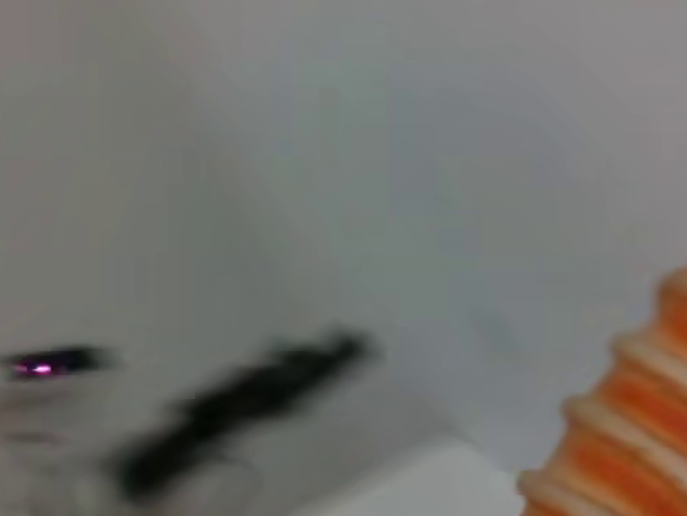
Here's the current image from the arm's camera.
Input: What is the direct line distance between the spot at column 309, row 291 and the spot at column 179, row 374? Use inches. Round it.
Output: 4
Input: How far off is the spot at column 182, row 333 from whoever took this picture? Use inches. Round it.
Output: 25
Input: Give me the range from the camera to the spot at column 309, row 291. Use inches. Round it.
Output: 24
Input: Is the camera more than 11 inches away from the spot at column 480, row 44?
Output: Yes.
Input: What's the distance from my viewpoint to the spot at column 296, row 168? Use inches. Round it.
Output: 23
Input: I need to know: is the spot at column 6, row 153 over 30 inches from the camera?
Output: No.
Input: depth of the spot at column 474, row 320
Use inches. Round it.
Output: 23
